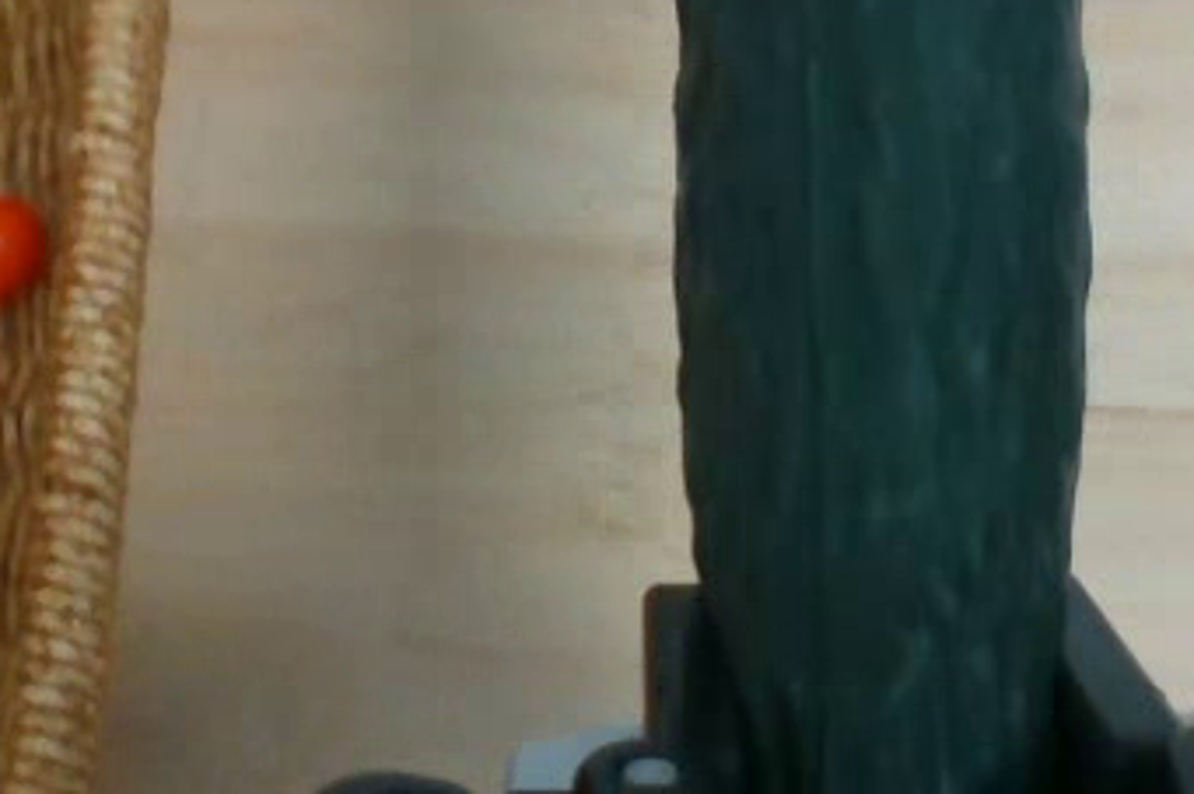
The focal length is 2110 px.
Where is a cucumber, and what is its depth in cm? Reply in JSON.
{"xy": [884, 85], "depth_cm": 16.2}
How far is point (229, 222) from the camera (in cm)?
33.5
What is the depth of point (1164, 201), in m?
0.339
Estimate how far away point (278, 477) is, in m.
0.323
